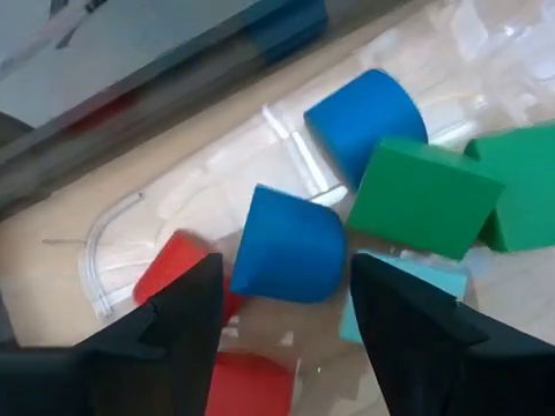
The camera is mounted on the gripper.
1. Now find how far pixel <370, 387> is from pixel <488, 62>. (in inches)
Roughly 5.2 in.
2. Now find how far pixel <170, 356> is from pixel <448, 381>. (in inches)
Roughly 1.8 in.
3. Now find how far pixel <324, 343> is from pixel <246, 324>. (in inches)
Roughly 1.2 in.
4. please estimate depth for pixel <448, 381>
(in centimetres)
Looks like 6.3 cm.
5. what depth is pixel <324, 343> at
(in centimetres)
Depth: 14.7 cm.
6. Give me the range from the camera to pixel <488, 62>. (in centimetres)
15.1 cm or so.
